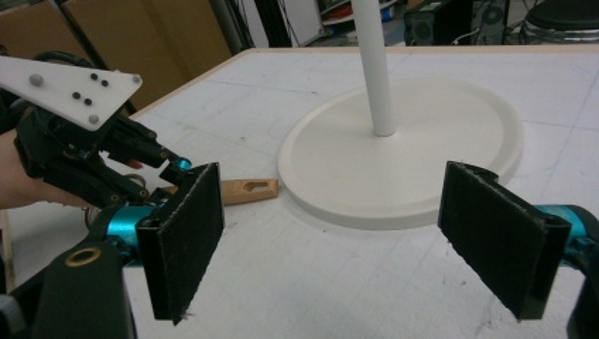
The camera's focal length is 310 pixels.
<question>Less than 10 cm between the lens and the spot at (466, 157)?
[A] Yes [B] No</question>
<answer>[B]</answer>
